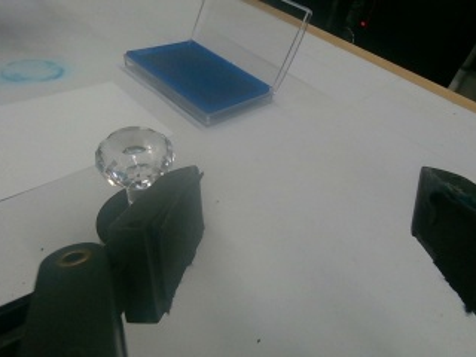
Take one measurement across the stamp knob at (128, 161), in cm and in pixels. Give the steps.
Actual size ≈ 3.2 cm
Endpoints: (107, 179), (161, 134)
Apparent size = √((161 - 107)² + (179 - 134)²) = 70 px
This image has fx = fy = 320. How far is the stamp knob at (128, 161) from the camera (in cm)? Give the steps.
Distance = focal length × actual size / apparent size = 320 × 3.2 / 70 = 14.6 cm
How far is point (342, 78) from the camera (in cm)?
43.1
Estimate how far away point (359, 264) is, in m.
0.21
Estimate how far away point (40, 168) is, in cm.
22.0
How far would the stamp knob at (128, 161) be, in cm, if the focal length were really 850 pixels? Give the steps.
Distance = focal length × actual size / apparent size = 850 × 3.2 / 70 = 38.9 cm
